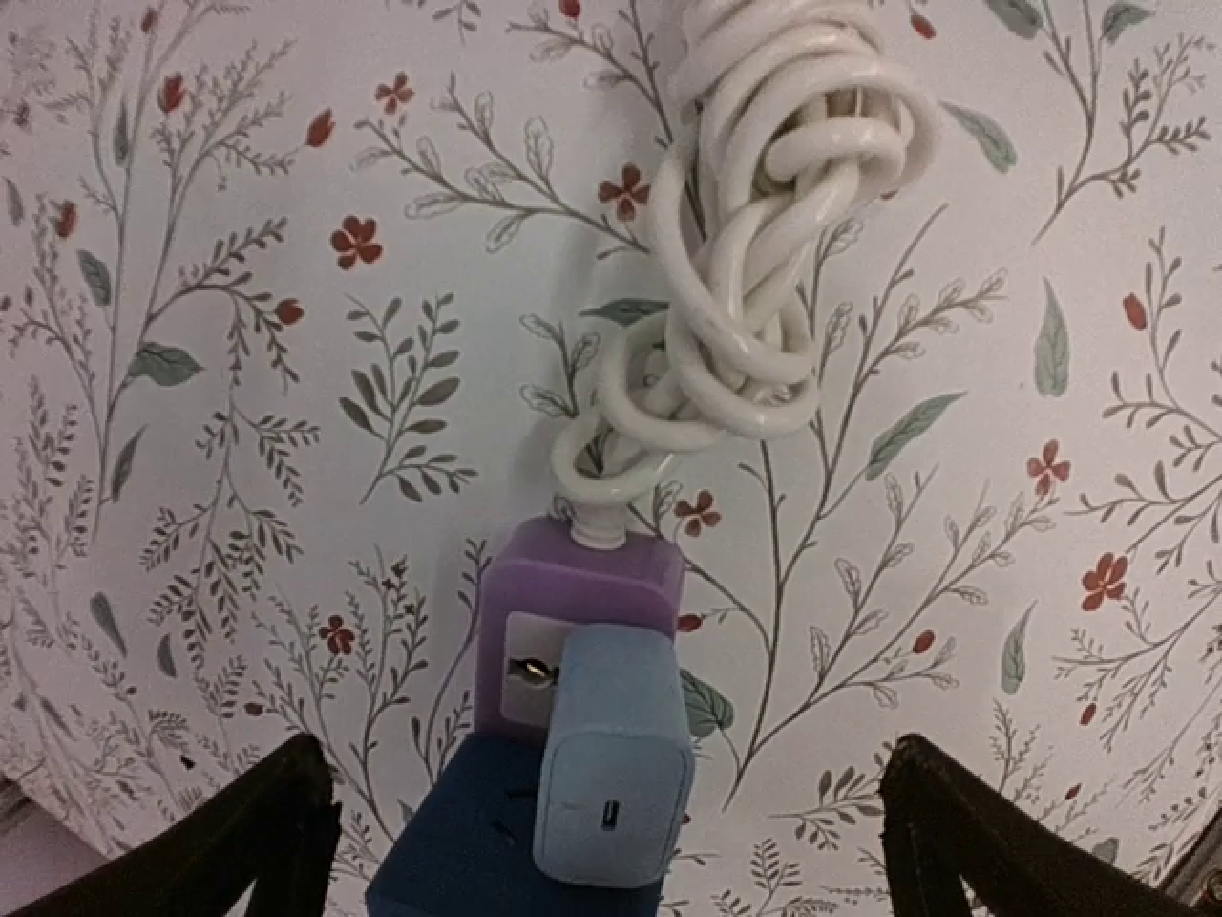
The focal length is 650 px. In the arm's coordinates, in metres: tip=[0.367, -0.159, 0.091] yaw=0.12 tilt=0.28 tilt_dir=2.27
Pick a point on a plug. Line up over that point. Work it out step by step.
Plug: pixel (548, 587)
Going straight down, the gripper lands at: (620, 732)
Error right in the image ≈ -0.022 m
Error up in the image ≈ 0.008 m
Image right, in the arm's axes = (cos(yaw), sin(yaw)) = (cos(0.12), sin(0.12)) = (0.993, 0.120)
Image up, in the arm's axes = (-sin(yaw), cos(yaw)) = (-0.120, 0.993)
Move = error right × image right + error up × image up = -0.022 × (0.993, 0.120) + 0.008 × (-0.120, 0.993) = (-0.023, 0.005) m
Target = tip + move = (0.367, -0.159) + (-0.023, 0.005) = (0.344, -0.154) m
Distance to move = √((-0.023)² + 0.005²) = 0.024 m
Lined up to begin with (within 0.02 m)? 0.024 ≥ 0.02, so no
